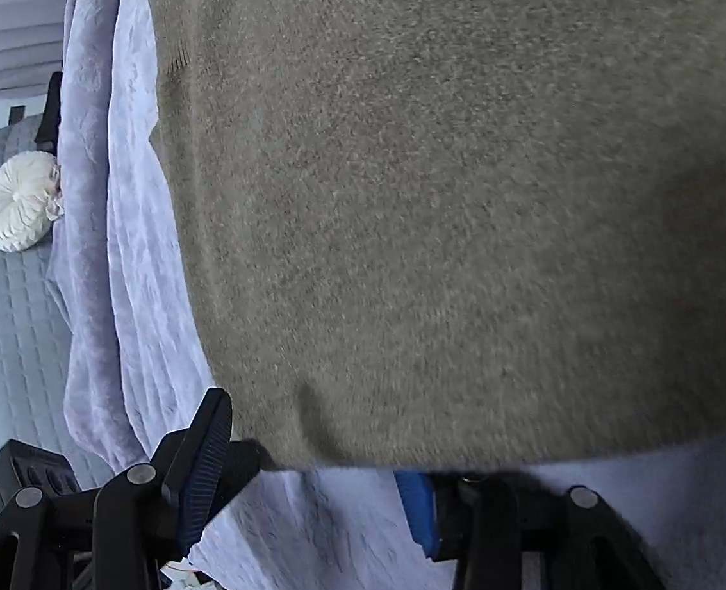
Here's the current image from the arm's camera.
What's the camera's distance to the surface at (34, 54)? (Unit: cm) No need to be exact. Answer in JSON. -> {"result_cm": 111}
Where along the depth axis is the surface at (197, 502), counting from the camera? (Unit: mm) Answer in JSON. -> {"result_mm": 78}
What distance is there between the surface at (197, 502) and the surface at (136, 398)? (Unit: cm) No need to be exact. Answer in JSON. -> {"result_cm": 52}
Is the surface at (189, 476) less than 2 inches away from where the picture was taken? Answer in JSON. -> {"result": false}
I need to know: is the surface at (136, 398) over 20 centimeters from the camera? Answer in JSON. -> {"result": true}
